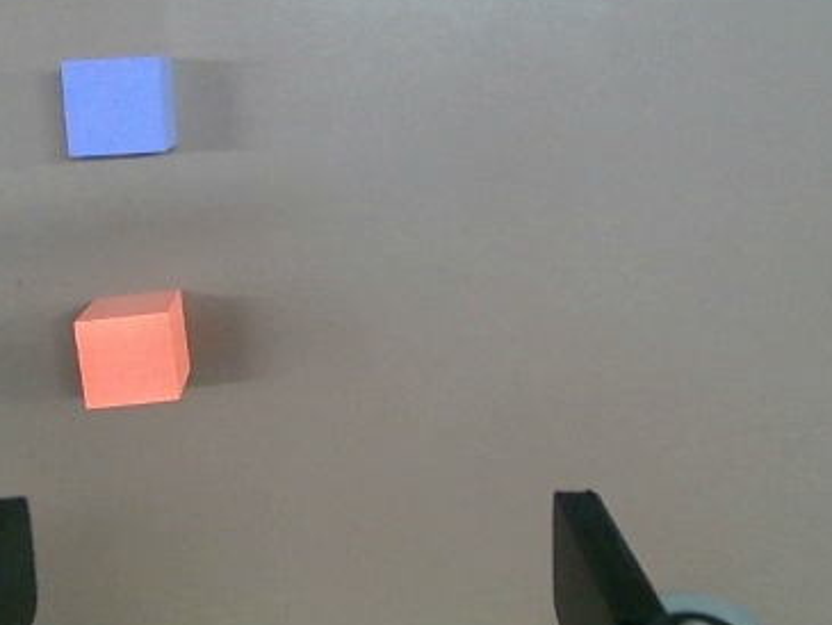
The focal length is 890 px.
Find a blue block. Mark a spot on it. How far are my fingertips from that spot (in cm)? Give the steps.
Where the fingertips would meet: at (294, 509), depth ≈ 16.4 cm
Blue block: at (115, 99), depth ≈ 55.4 cm
Forward = object depth - fingertip depth = 55.4 - 16.4 = 39.0 cm
Right of the fingertips ≈ -13.8 cm
Down from the fingertips ≈ -11.6 cm
Distance = sqrt(forward^2 + right^2 + down^2) = sqrt(39.0^2 + (-13.8)^2 + (-11.6)^2) = 43.0 cm
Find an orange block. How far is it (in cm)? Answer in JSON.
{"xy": [131, 334], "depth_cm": 57.7}
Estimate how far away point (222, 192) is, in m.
0.628
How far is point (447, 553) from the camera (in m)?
0.679
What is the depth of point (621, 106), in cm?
63.4
